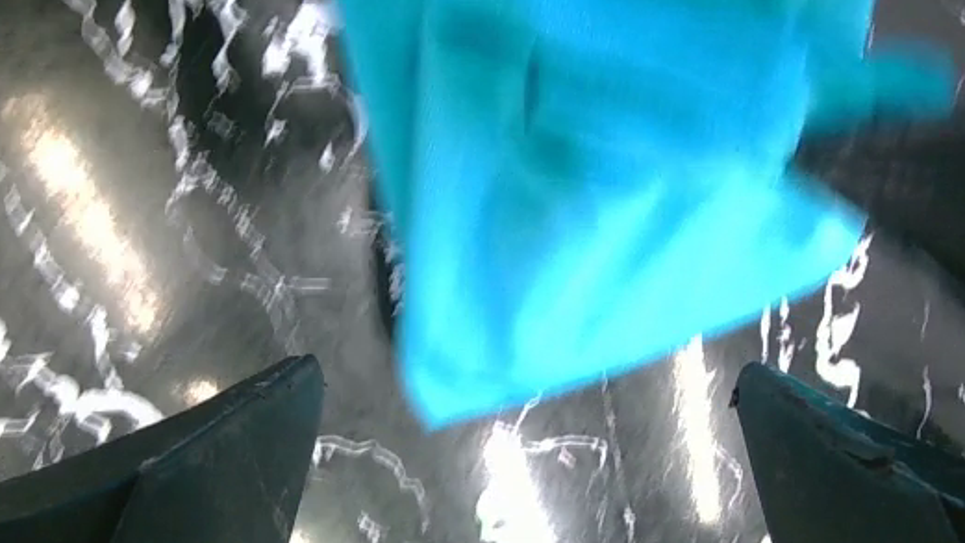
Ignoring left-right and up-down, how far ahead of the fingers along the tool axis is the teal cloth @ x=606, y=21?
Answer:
Close to 10.7 cm.
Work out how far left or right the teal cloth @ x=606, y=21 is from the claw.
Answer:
2.0 cm to the right, roughly.
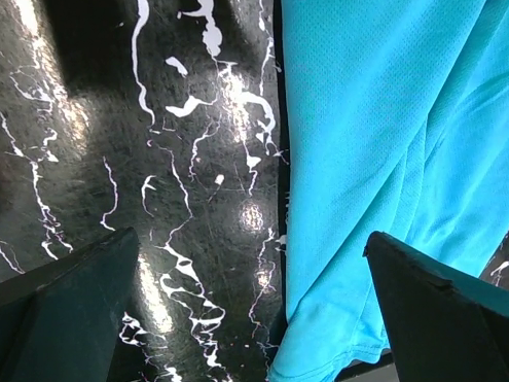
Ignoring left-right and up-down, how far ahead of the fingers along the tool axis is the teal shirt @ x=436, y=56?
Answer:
Close to 8.2 cm.
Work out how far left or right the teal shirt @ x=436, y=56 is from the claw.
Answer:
8.3 cm to the right, roughly.
